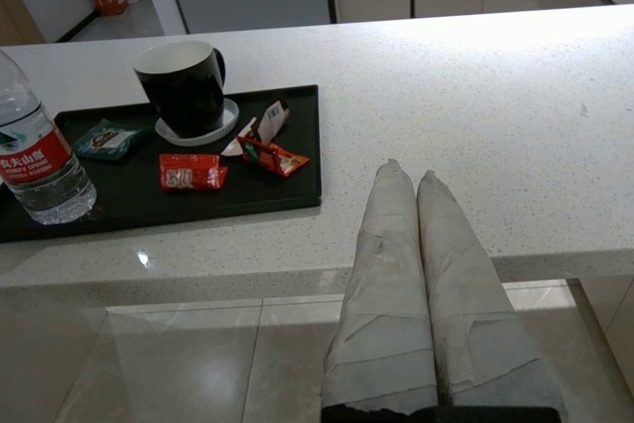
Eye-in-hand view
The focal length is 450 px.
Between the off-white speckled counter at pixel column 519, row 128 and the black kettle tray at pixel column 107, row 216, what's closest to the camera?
The black kettle tray is nearer.
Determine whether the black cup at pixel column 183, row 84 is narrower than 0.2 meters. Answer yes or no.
yes
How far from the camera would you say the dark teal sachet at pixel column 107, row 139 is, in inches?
Estimated at 20.6 inches.
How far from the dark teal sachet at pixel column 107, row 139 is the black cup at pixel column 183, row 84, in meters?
That's roughly 0.123 meters.
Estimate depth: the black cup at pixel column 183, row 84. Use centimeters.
The camera is 48.9 centimeters from the black cup at pixel column 183, row 84.
